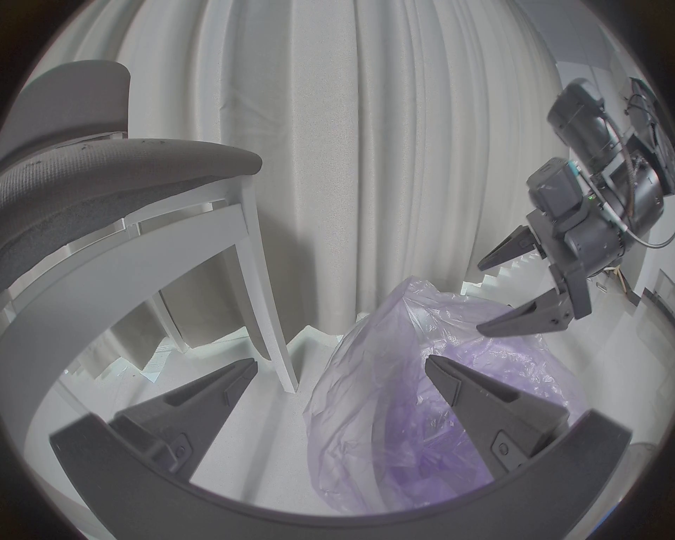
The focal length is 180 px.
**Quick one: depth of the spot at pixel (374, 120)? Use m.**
0.346 meters

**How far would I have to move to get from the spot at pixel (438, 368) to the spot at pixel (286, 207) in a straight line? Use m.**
0.375 meters

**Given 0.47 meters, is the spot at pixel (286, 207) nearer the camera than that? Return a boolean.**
true

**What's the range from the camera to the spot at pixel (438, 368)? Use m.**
0.077 meters

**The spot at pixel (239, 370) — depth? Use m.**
0.078 meters

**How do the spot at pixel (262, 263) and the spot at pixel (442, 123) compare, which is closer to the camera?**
the spot at pixel (262, 263)

